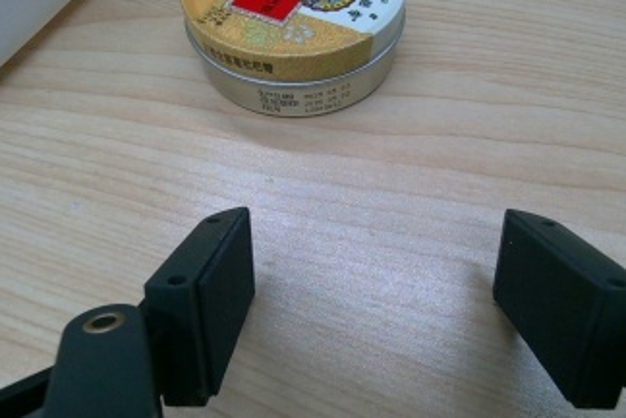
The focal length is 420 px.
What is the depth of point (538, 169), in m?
0.126
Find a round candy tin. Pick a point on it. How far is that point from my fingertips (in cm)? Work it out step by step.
Where the fingertips would meet: at (374, 248), depth ≈ 11.2 cm
Round candy tin: at (294, 47), depth ≈ 11.7 cm
Forward = object depth - fingertip depth = 11.7 - 11.2 = 0.5 cm
Right of the fingertips ≈ -2.2 cm
Down from the fingertips ≈ -5.6 cm
Distance = sqrt(forward^2 + right^2 + down^2) = sqrt(0.5^2 + (-2.2)^2 + (-5.6)^2) = 6.0 cm
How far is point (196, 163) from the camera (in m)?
0.127
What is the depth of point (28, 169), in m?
0.125
